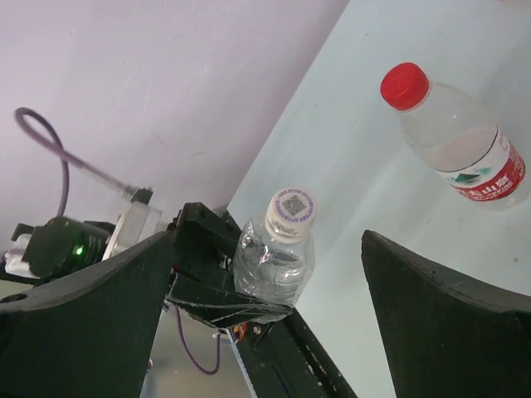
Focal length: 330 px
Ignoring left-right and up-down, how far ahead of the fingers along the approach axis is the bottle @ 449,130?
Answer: The gripper's remaining advance to be level with the bottle @ 449,130 is 5 inches.
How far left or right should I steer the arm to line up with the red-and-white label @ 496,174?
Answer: The lateral offset of the red-and-white label @ 496,174 from the gripper fingertips is 8 inches to the right.
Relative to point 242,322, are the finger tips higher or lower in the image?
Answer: In the image, the finger tips appear higher than point 242,322.
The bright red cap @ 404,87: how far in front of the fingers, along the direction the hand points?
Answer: The approach-axis offset between the TCP and the bright red cap @ 404,87 is 5 inches.
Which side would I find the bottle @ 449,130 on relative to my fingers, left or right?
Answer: The bottle @ 449,130 lies to the gripper's right.
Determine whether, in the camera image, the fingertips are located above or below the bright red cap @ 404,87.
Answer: The fingertips appear below the bright red cap @ 404,87 in the camera image.
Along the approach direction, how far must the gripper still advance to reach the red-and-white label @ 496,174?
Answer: The forward distance from the fingertips along the gripper's axis to the red-and-white label @ 496,174 is 5 inches.
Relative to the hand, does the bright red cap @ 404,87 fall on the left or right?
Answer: With respect to the fingers, the bright red cap @ 404,87 is located on the right.
